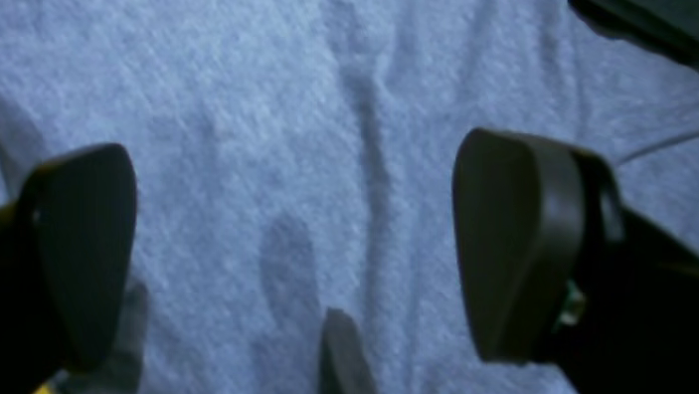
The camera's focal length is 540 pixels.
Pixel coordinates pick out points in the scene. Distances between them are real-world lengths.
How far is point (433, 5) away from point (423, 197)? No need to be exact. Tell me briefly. Best guess: 11 cm.
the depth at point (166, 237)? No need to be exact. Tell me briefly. Estimated at 21 cm.
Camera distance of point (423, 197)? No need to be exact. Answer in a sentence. I'd estimate 25 cm.
